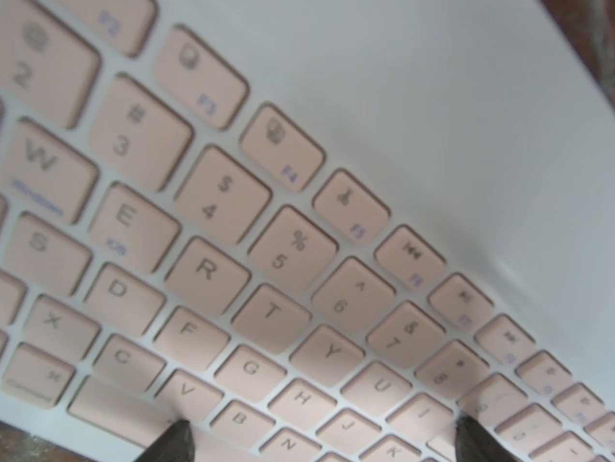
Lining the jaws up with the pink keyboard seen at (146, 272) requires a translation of 3.9 cm left and 5.2 cm up.
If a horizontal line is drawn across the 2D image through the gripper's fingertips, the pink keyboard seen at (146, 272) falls above it.
